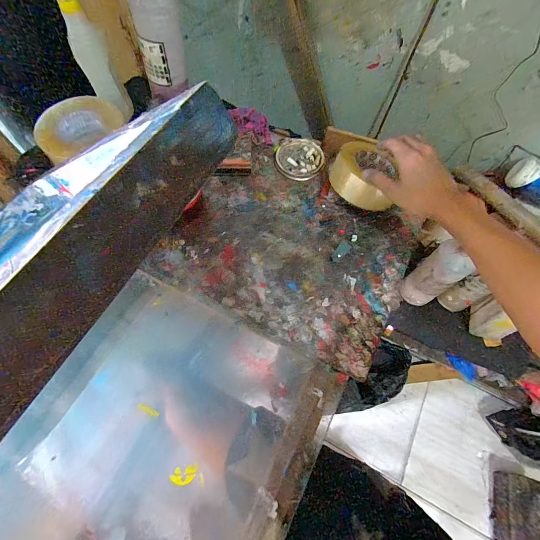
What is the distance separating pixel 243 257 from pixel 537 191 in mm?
726

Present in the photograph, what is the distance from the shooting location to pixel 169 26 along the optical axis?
0.516 metres

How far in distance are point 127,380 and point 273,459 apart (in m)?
0.231

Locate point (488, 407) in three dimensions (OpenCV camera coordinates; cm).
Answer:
(73.5, 46.1, 98.0)

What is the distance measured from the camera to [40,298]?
11.3 cm

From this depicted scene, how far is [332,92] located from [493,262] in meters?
0.668

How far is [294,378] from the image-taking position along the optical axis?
426mm

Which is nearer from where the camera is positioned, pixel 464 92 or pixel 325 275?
pixel 325 275

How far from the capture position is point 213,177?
58.6cm

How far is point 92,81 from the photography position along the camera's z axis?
541mm

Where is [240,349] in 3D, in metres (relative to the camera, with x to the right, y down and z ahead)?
(-0.045, 0.120, 0.441)

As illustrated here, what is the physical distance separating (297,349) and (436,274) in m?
0.390

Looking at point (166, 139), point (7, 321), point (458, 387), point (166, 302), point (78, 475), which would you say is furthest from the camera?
point (458, 387)

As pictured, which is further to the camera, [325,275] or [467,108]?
[467,108]

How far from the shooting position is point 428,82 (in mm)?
695

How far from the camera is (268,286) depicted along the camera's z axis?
48.5 centimetres

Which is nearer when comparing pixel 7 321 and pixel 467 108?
pixel 7 321

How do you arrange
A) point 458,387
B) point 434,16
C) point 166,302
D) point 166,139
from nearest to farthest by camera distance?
point 166,139 → point 166,302 → point 434,16 → point 458,387

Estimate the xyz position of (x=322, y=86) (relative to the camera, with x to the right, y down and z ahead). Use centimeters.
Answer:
(14.1, -49.8, 78.9)

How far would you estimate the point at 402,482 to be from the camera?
0.893m

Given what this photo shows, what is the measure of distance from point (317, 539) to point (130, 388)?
32.1 centimetres

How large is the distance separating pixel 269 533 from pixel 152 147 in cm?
43.7

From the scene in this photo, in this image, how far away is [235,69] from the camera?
0.896 m
